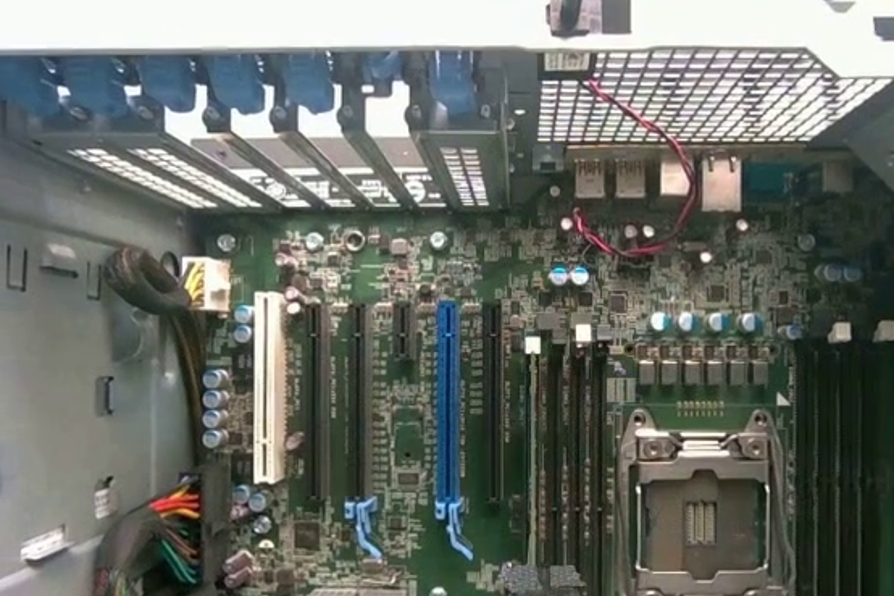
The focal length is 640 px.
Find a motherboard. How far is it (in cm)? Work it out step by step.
Pixel: (455, 404)
Endpoints: (207, 432), (893, 432)
Size in pixels = 893 − 207 = 686 px
True size ≈ 31.8 cm
Depth = focal length × true size / size in pixels = 640 × 31.8 / 686 = 29.7 cm
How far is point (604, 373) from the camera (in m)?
0.293
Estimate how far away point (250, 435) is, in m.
0.299
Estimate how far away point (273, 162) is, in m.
0.226
